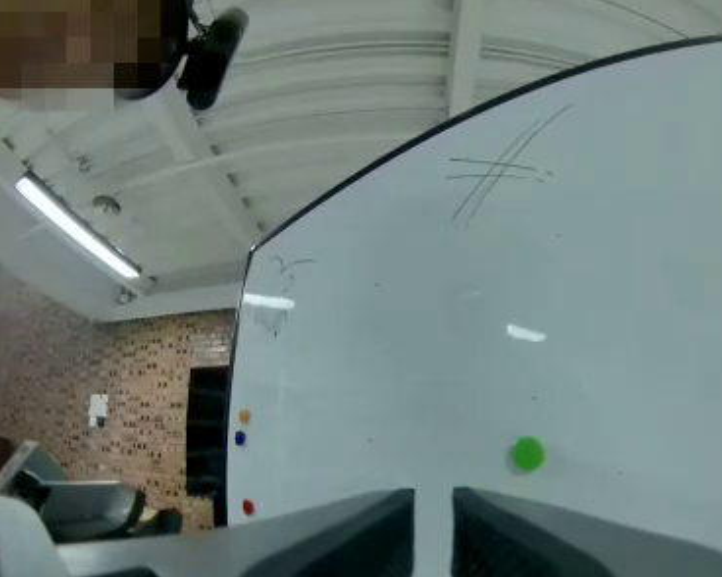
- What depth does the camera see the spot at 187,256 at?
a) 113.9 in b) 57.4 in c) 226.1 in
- a
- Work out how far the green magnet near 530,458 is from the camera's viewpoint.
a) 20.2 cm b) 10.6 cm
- a
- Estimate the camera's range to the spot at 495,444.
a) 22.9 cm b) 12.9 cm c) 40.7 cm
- a
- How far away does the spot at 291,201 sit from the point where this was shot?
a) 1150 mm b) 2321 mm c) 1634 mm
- b
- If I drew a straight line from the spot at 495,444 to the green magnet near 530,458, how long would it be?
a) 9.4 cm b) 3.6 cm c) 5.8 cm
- b
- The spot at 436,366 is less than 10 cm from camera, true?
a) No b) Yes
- a
